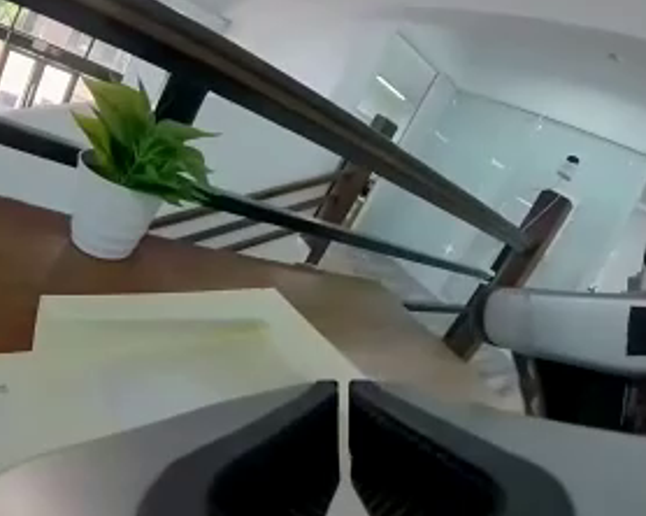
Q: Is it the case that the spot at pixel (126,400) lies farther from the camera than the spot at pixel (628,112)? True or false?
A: False.
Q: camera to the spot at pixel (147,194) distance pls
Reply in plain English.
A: 33.1 centimetres from the camera.
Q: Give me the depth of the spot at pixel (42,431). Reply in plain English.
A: About 18.2 centimetres.
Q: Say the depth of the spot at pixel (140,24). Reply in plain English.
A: The spot at pixel (140,24) sits about 34.4 centimetres away.
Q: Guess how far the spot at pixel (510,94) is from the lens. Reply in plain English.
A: It's roughly 336.0 centimetres from the lens.
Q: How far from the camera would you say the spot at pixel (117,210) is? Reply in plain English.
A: Roughly 33.0 centimetres from the viewpoint.
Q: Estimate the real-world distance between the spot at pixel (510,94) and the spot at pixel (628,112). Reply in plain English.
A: Straight line: 130.3 centimetres.
